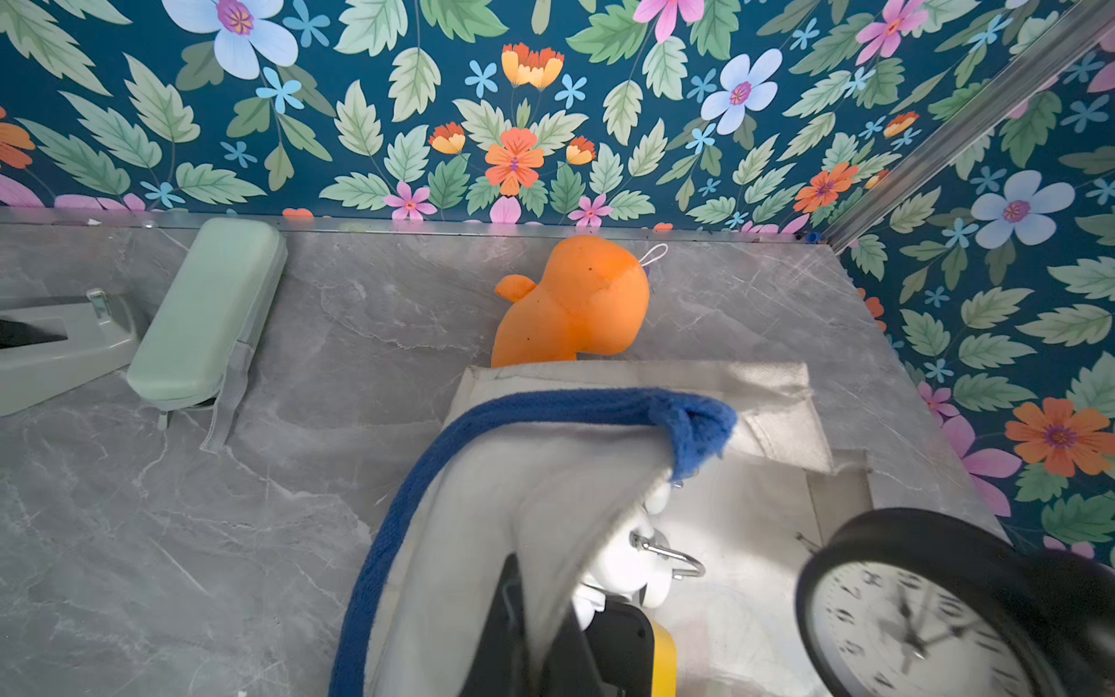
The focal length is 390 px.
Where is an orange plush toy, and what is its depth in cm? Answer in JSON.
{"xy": [582, 313], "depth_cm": 38.0}
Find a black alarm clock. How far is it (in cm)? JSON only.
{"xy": [931, 613], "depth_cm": 13.9}
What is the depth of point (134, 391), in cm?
31.3
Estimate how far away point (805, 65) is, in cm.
42.1
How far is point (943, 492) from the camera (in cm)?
47.3
